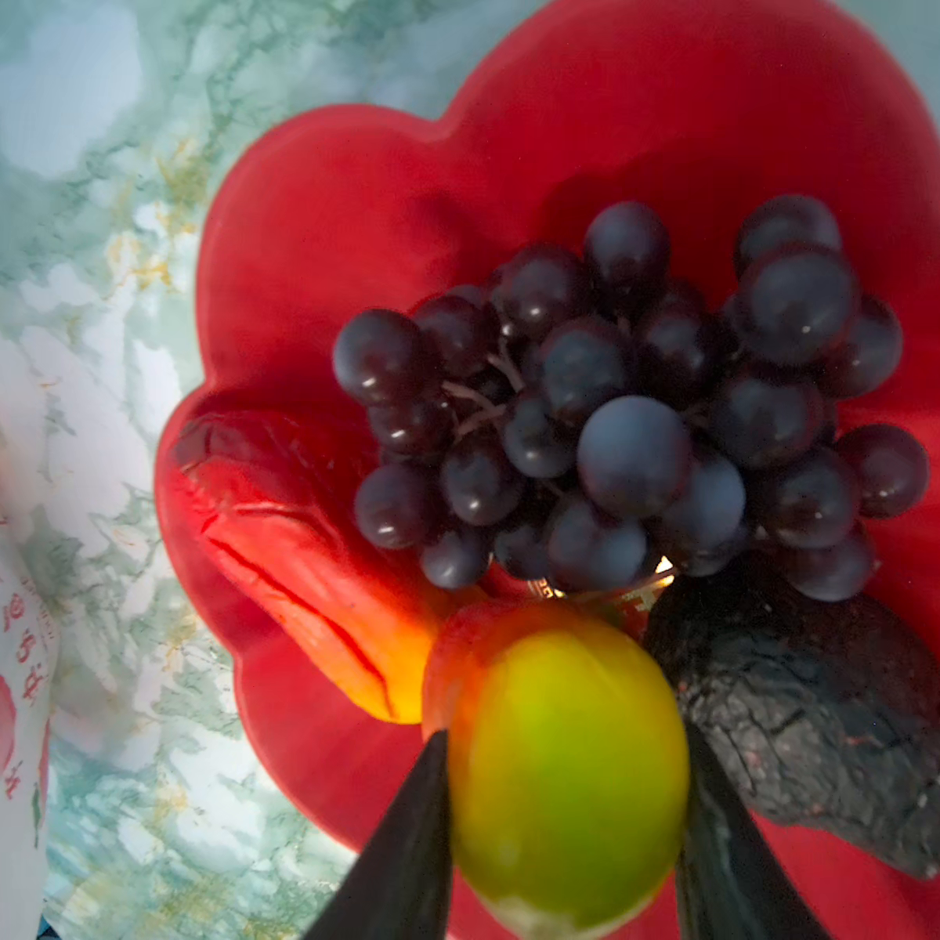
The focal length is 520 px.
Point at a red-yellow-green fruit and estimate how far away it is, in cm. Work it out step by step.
Position in the image: (567, 729)
Endpoints: (449, 770), (688, 770)
Apparent size = 688 − 449 = 239 px
Actual size ≈ 3.4 cm
Depth = focal length × actual size ÷ apparent size = 520 × 3.4 ÷ 239 = 7.4 cm
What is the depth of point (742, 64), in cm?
8.4
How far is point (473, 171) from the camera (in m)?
0.111
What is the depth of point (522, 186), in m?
0.115
